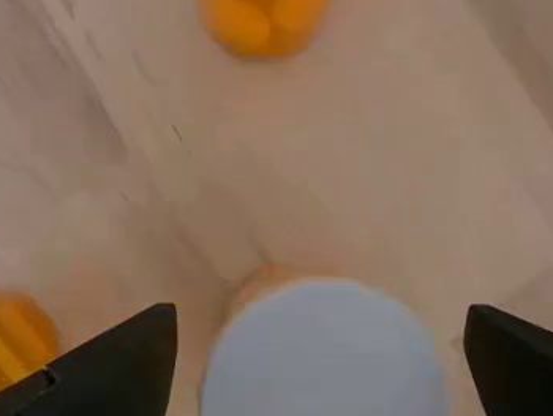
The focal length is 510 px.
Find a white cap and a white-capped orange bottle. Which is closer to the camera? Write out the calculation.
White cap: at (323, 389), depth ≈ 9.1 cm
White-capped orange bottle: at (267, 27), depth ≈ 14.0 cm
Compare the depths: 9.1 < 14.0
Closer: white cap
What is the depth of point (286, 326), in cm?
9.1
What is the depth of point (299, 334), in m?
0.091
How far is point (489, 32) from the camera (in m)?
0.162
